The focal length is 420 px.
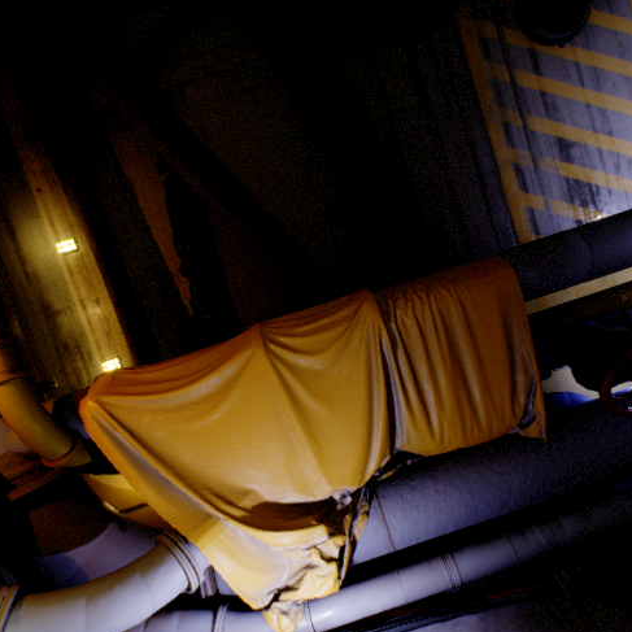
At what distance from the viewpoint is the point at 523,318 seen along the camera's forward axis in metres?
3.43

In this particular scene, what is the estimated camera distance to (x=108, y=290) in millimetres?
4434

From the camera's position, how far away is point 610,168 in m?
4.66

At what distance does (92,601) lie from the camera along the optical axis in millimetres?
2588

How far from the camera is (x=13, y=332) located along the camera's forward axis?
3.75 meters

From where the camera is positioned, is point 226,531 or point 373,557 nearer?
point 226,531

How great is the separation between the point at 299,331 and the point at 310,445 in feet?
3.11

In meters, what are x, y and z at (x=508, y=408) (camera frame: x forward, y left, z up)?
(3.56, -1.68, -0.81)

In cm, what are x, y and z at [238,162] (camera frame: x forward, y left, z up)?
(461, 84, 167)

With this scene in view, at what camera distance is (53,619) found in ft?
8.08

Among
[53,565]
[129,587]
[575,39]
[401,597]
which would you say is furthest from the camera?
[575,39]

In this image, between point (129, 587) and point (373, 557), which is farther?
point (373, 557)

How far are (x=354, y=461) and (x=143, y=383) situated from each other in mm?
1875

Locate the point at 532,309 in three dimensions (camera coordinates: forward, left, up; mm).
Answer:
(4725, -2497, 69)

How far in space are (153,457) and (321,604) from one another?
1730 millimetres

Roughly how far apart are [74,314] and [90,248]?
752 mm

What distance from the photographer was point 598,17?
4588mm

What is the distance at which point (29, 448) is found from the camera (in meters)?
3.50

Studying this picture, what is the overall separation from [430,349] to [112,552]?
327 cm

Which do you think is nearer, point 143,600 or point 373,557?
point 143,600

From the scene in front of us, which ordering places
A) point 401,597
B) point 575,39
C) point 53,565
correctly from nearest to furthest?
point 401,597 < point 53,565 < point 575,39

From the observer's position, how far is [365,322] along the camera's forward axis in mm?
3437

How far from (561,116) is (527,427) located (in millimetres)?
3478
